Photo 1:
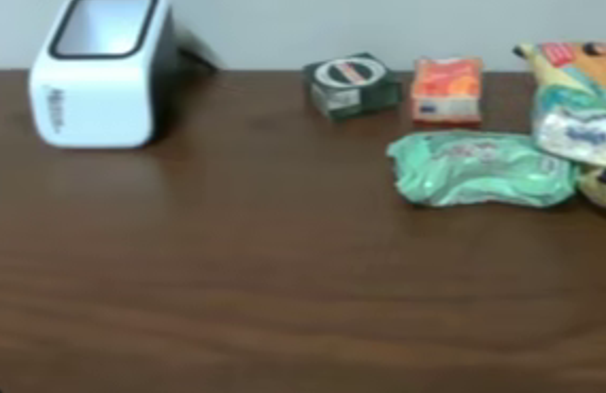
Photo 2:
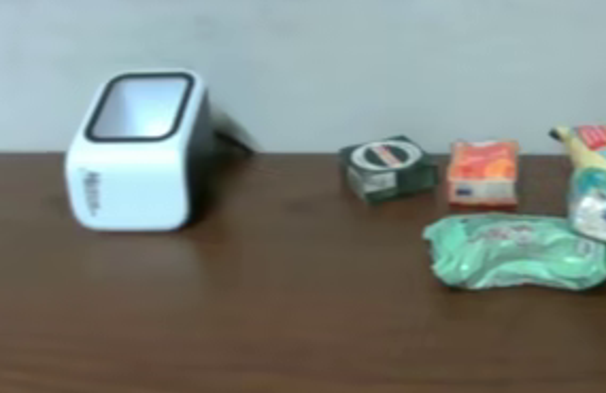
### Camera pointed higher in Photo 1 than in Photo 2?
no

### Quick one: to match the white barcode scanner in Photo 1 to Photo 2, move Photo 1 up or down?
down

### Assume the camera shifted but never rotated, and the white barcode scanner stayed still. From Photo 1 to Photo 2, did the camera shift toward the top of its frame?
yes

